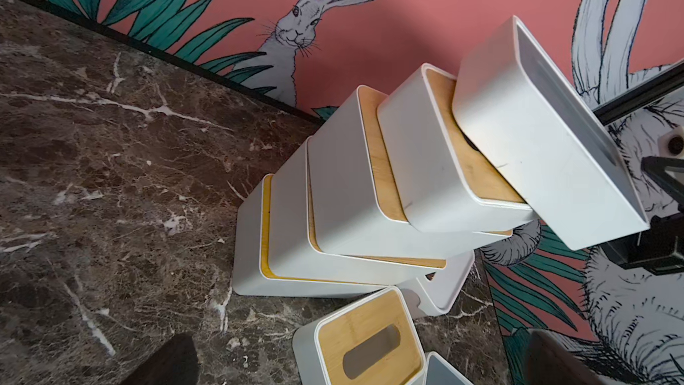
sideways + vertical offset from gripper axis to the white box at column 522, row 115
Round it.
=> Right 5 inches, up 0 inches
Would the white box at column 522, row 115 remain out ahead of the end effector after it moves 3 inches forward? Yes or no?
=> Yes
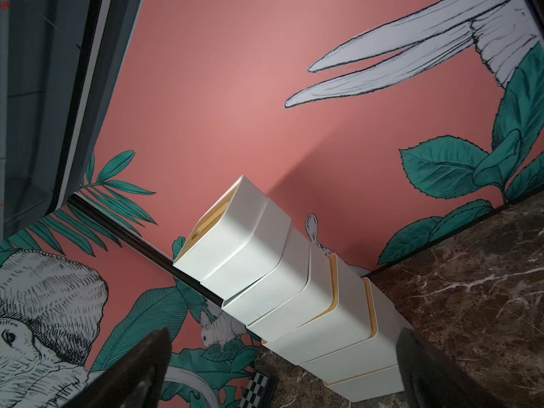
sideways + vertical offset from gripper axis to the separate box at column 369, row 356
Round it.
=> Right 6 inches, down 13 inches
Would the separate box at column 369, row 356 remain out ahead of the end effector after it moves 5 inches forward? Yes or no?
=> Yes
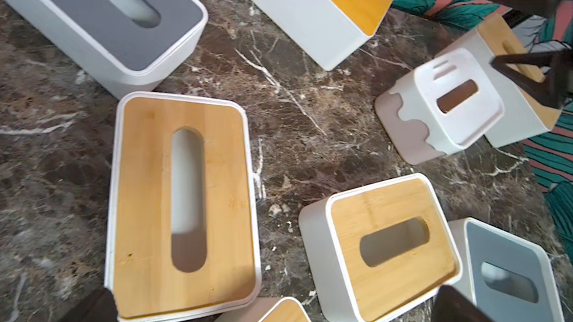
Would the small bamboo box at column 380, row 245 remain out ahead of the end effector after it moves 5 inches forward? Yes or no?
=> Yes
